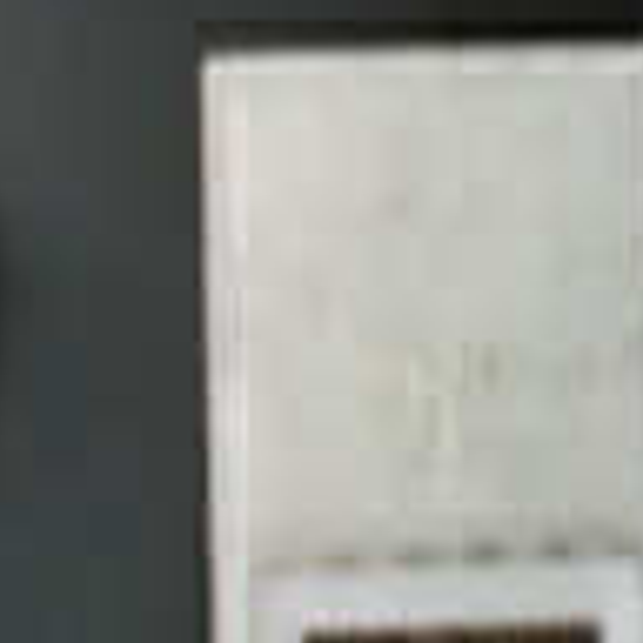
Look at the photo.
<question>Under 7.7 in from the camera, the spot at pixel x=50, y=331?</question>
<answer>Yes.</answer>
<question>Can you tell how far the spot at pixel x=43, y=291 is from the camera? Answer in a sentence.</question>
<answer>The z-distance from the camera to the spot at pixel x=43, y=291 is 4.8 in.</answer>
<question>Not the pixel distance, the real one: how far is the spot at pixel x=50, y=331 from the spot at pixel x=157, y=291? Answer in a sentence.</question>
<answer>distance from the spot at pixel x=50, y=331 to the spot at pixel x=157, y=291 is roughly 0.5 in</answer>
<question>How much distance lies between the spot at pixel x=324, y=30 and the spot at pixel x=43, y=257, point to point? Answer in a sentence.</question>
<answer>A straight line from the spot at pixel x=324, y=30 to the spot at pixel x=43, y=257 would be 1.4 in long.</answer>
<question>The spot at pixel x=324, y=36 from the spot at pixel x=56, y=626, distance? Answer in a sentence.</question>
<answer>The distance separating the spot at pixel x=324, y=36 and the spot at pixel x=56, y=626 is roughly 2.0 in.</answer>
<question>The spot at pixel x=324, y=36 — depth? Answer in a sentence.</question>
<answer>The spot at pixel x=324, y=36 sits 4.4 in from the camera.</answer>
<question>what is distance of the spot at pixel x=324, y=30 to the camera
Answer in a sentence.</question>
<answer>The z-distance from the camera to the spot at pixel x=324, y=30 is 4.4 in.</answer>
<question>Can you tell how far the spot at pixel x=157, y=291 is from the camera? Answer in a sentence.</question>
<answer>The spot at pixel x=157, y=291 is at a depth of 4.7 in.</answer>
